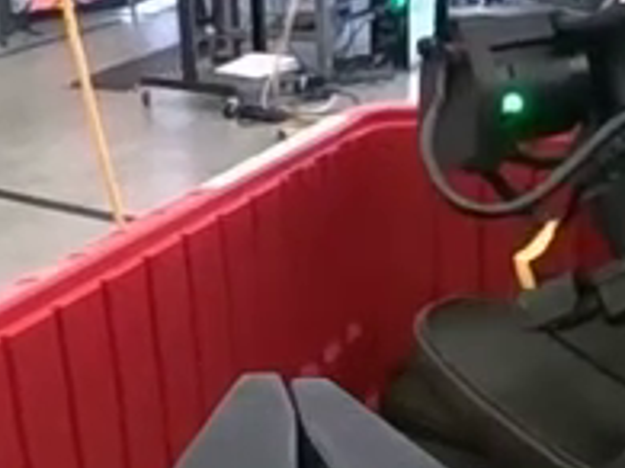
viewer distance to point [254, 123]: 436.3 cm
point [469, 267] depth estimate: 64.9 cm
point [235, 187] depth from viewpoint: 50.2 cm
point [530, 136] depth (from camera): 50.6 cm
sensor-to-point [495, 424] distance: 51.7 cm
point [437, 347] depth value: 55.6 cm
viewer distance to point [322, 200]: 58.0 cm
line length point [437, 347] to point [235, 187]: 14.2 cm
